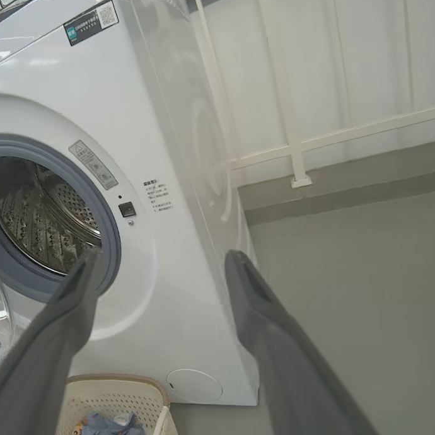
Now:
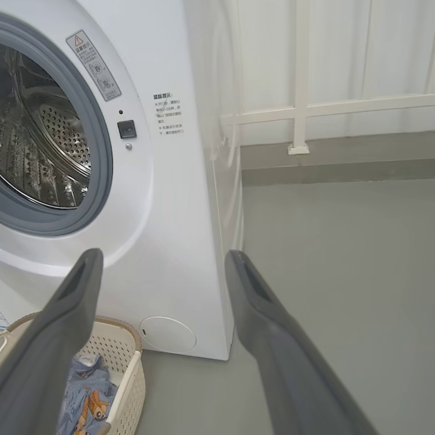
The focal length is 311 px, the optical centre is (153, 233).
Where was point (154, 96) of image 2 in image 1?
[144, 183]
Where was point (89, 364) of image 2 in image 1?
[124, 423]
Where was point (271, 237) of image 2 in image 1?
[286, 272]
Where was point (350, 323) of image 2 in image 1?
[375, 353]
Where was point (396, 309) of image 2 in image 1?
[420, 333]
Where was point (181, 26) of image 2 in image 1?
[156, 130]
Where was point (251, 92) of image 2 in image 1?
[246, 137]
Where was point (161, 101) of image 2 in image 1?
[150, 186]
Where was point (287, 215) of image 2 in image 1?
[299, 247]
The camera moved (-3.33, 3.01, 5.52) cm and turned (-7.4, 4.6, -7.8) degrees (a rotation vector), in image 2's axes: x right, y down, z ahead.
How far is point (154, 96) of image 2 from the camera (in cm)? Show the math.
Same point in image 1: (144, 183)
Lens distortion: small
Without the rotation = (144, 183) rotated by (7.4, -4.6, 7.8) degrees = (128, 138)
Parallax in y = 138 − 96 = 42 px
Pixels from centre = 138 − 233 = -95 px
Depth = (focal length × move down − pixels from centre × move ahead) / parallax = (311 × 3.01 − (-95) × 5.52) / 42 = (936.11 − (-524.4)) / 42 = 1460.51 / 42 = 34.8 cm
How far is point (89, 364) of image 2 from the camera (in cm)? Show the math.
Same point in image 1: (124, 423)
Lens distortion: small
Without the rotation = (124, 423) rotated by (7.4, -4.6, 7.8) degrees = (80, 367)
Parallax in x = 80 − 89 = -9 px, too small to triangulate
Depth by eye ≈ 61.6 cm
